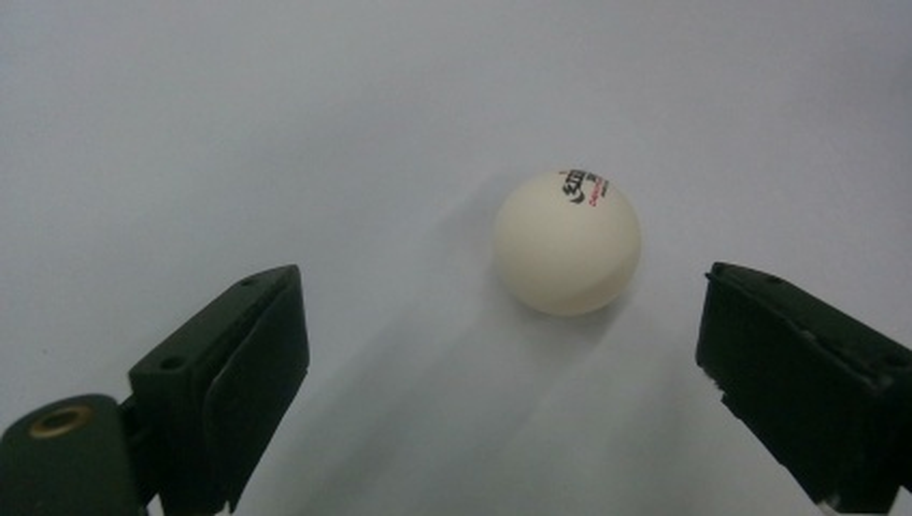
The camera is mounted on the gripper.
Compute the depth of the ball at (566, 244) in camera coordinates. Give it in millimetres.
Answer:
About 111 mm.
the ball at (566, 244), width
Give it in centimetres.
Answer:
About 3.7 cm.
